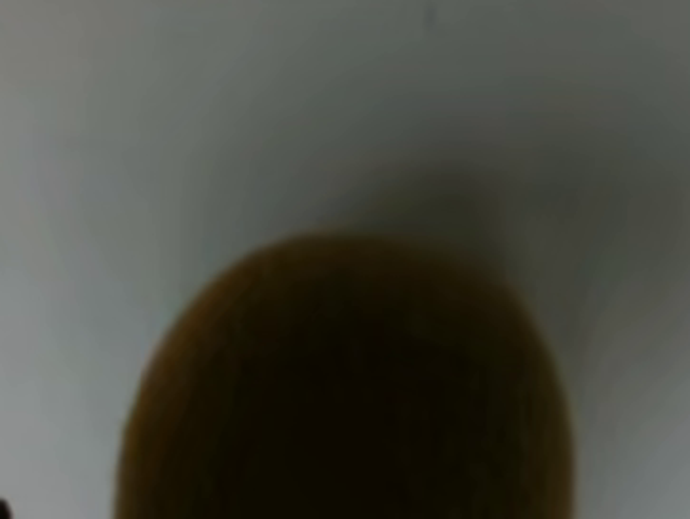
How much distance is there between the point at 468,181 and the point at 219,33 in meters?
0.04

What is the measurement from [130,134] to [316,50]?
28 mm

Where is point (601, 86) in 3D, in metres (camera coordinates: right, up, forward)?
(0.033, 0.023, 0.148)

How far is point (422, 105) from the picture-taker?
15.1cm

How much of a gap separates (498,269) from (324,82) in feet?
0.11

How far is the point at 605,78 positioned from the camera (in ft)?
0.48

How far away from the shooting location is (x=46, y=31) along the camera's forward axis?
0.15m

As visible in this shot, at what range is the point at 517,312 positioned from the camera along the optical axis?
15.8 cm

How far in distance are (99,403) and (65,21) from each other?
0.177ft

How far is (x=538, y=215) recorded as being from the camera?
0.15 meters

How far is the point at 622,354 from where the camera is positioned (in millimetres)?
159

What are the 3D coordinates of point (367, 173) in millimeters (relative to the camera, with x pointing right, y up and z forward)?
(3, 12, 154)

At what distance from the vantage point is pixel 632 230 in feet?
0.51

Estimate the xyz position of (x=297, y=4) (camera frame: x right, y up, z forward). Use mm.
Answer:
(-6, 33, 148)

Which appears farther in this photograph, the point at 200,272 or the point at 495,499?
the point at 200,272

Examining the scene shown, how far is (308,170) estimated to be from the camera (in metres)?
0.15

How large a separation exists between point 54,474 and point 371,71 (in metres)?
0.08

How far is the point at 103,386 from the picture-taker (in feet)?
0.54

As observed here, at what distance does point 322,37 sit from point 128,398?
2.32 inches

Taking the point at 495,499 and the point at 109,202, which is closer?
the point at 495,499
